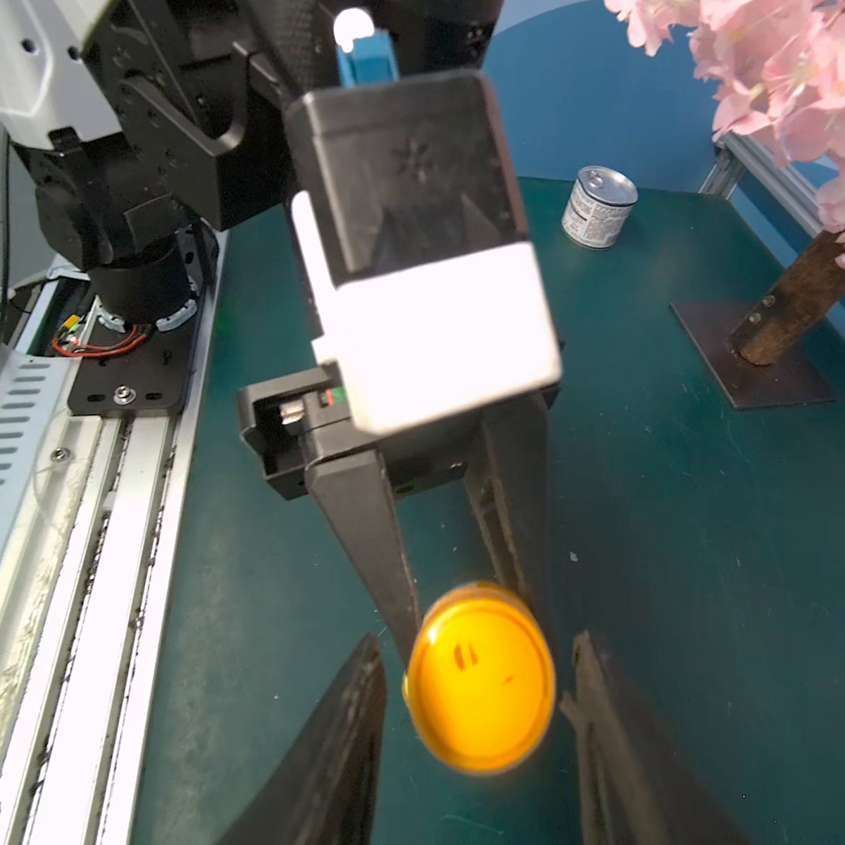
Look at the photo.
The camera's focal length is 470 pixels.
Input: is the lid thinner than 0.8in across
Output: no
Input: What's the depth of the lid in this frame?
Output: 4.0in
